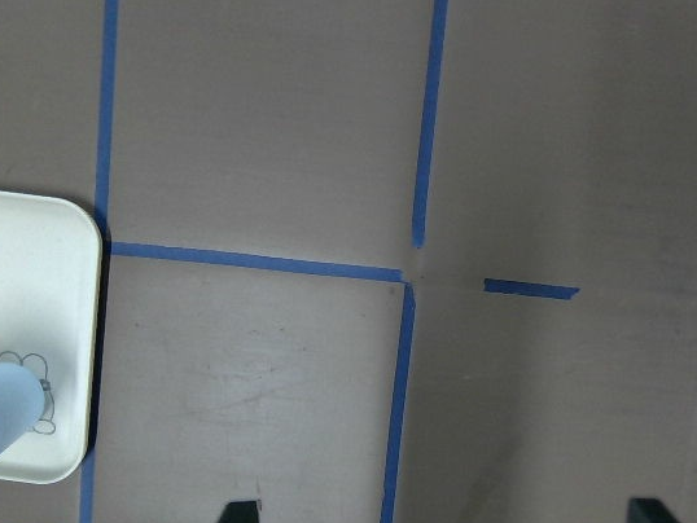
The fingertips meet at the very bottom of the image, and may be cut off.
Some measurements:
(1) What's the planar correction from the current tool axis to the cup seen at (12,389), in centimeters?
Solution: The gripper should go 29.0cm to the left and 4.0cm down.
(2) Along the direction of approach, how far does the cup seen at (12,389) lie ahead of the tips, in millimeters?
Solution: 265mm or so.
